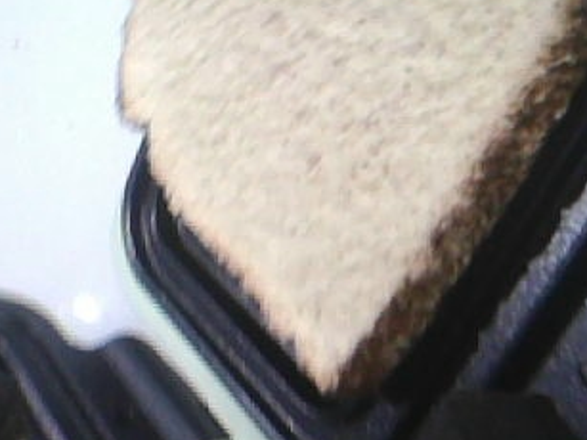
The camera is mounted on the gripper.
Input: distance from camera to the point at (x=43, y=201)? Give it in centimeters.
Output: 44.8 centimeters
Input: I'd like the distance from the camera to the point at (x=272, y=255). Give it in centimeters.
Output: 22.6 centimeters
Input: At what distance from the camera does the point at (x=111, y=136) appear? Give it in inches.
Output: 15.9 inches
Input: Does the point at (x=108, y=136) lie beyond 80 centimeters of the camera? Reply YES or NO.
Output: NO
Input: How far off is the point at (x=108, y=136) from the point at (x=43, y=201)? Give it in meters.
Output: 0.064 meters
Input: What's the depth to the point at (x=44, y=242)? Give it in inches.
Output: 17.6 inches
